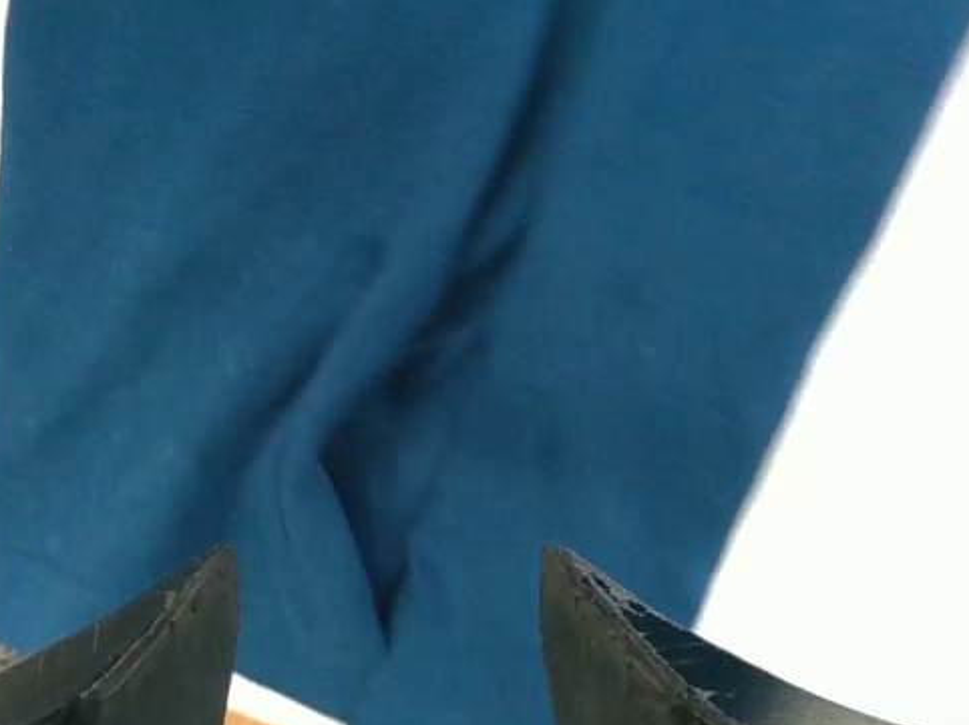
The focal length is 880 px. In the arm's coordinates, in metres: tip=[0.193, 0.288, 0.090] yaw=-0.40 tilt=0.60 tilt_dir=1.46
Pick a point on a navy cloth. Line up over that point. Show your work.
Navy cloth: at (443, 185)
Going straight down, the gripper lands at: (444, 464)
Gap right in the picture ≈ -0.001 m
Gap up in the picture ≈ 0.066 m
Picture right, in the arm's axes = (cos(yaw), sin(yaw)) = (cos(-0.40), sin(-0.40)) = (0.921, -0.389)
Picture up, in the arm's axes = (-sin(yaw), cos(yaw)) = (0.389, 0.921)
Move = gap right * picture right + gap up * picture up = -0.001 * (0.921, -0.389) + 0.066 * (0.389, 0.921) = (0.025, 0.061) m
Target = tip + move = (0.193, 0.288) + (0.025, 0.061) = (0.218, 0.349) m
Distance to move = sqrt(0.025^2 + 0.061^2) = 0.066 m
Lined up to begin with (within 0.02 m)? 0.066 >= 0.02, so no
